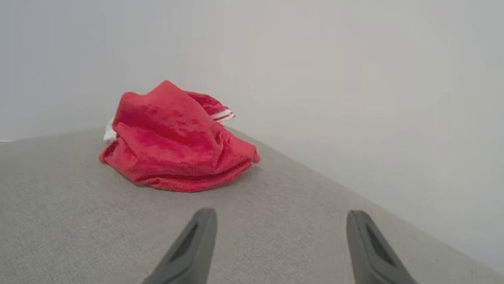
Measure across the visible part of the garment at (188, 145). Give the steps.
True size ≈ 17.4 cm
Edges: (114, 118), (249, 167)
Size in the image = √((249 − 114)² + (167 − 118)²) = 144 px
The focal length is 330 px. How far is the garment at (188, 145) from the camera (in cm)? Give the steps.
Depth = focal length × true size ÷ size in the image = 330 × 17.4 ÷ 144 = 39.9 cm
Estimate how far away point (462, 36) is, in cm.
49.5
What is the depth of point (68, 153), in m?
0.44
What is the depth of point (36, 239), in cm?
30.4
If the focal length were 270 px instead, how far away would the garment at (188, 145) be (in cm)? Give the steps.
Depth = focal length × true size ÷ size in the image = 270 × 17.4 ÷ 144 = 32.6 cm
